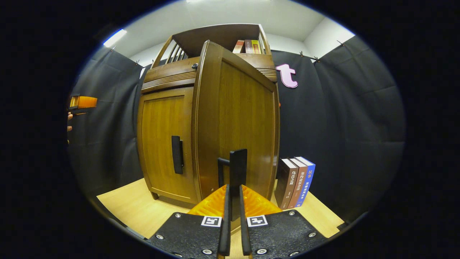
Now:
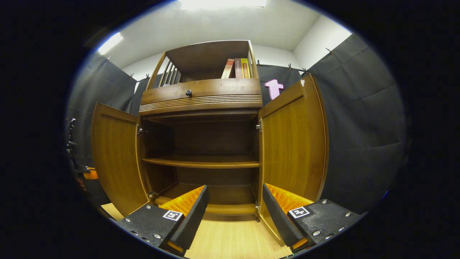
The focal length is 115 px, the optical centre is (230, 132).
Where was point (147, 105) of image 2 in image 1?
[150, 82]
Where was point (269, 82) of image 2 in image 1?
[280, 66]
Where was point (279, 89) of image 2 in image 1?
[291, 74]
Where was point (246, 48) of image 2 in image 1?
[257, 31]
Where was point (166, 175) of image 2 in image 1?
hidden
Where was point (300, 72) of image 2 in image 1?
[312, 60]
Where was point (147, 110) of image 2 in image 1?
[150, 86]
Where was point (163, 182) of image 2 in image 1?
hidden
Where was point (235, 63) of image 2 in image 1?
[245, 44]
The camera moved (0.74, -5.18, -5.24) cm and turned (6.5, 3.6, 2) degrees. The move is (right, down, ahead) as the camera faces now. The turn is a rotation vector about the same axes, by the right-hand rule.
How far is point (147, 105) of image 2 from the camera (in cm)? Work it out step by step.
In image 1: (150, 82)
Lens distortion: too large to triangulate
Depth ≈ 44.0 cm
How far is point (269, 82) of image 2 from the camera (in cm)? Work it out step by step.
In image 1: (280, 66)
Lens distortion: too large to triangulate
Depth ≈ 99.4 cm
